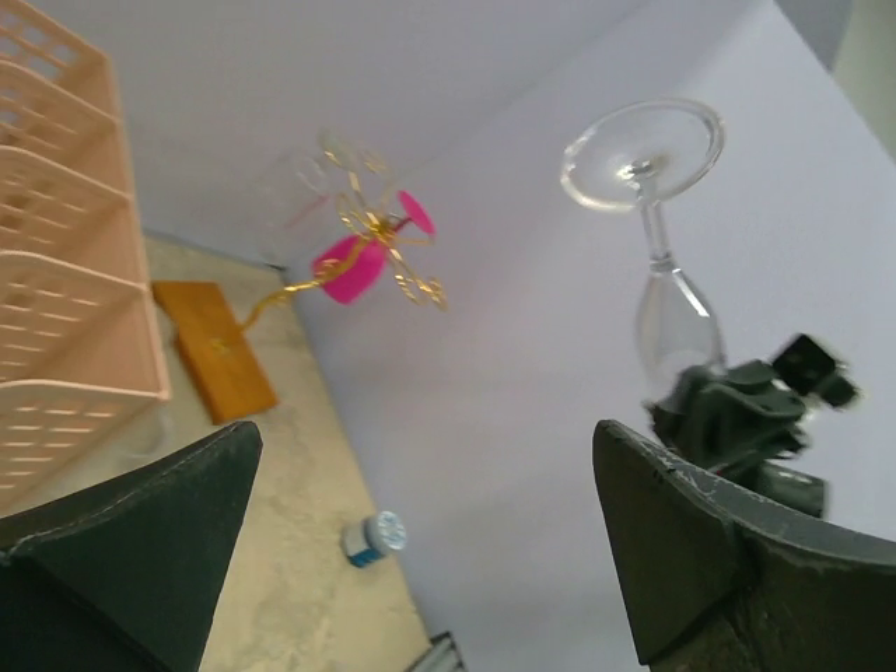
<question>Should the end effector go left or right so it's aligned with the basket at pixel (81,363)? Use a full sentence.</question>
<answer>The side of the gripper that the basket at pixel (81,363) is on is the left.</answer>
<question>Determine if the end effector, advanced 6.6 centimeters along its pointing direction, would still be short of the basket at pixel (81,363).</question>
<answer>yes</answer>
